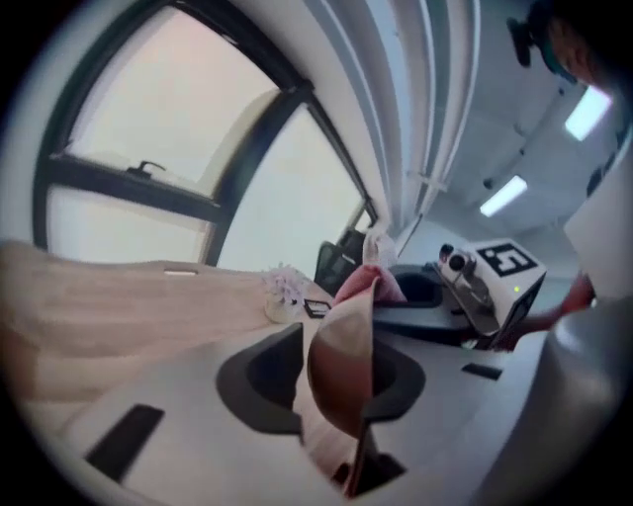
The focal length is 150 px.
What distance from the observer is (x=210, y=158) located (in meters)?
0.561

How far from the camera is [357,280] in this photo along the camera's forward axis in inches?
4.30

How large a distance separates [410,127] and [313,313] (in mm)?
1265

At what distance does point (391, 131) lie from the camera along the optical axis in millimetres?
903

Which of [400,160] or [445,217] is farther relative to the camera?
[445,217]

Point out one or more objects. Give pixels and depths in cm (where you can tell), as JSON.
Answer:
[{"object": "bowl", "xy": [337, 381]}, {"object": "pink cloth", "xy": [368, 283], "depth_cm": 10.4}]

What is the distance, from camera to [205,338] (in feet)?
0.877

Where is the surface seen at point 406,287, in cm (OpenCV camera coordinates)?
(9.8, 3.9, 14.7)

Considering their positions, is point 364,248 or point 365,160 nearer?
point 364,248

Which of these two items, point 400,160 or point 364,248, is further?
point 400,160

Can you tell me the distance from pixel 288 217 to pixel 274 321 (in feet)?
2.767

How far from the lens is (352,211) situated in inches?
76.96

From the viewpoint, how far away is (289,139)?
79.7 centimetres

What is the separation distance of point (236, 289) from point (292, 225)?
79.2 cm

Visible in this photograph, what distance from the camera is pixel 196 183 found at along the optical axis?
0.575 m

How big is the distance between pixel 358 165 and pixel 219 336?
5.227 feet

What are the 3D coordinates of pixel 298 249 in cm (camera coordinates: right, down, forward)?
(-17.8, -2.4, 140.8)

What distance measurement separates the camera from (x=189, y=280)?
0.391 metres
